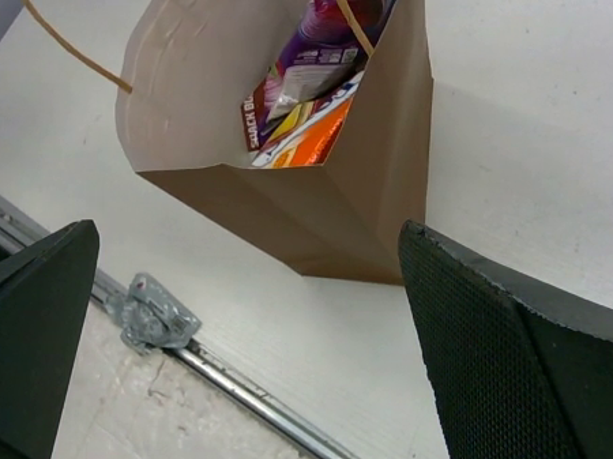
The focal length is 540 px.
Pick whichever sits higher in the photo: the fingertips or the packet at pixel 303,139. the packet at pixel 303,139
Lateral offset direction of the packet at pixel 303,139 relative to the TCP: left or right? right
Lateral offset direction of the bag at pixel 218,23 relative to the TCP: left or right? left
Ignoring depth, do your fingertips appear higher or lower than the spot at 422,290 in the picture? higher
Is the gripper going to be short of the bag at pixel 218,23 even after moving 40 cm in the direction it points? no
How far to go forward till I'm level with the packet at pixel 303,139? 12.2 cm
